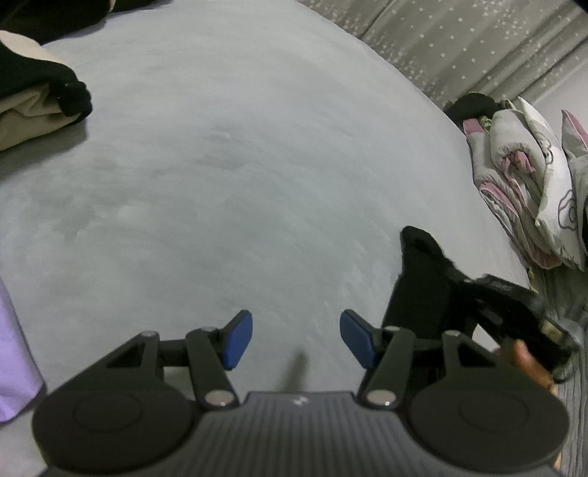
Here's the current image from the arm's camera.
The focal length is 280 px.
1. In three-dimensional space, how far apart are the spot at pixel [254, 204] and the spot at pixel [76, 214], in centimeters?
14.7 cm
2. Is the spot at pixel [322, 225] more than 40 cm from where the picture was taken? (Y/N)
N
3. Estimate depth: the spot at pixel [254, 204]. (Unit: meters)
0.231 m
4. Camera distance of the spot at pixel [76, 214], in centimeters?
14.2 cm
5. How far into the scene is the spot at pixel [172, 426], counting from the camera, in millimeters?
46 mm
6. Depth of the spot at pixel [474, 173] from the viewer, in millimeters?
760 mm
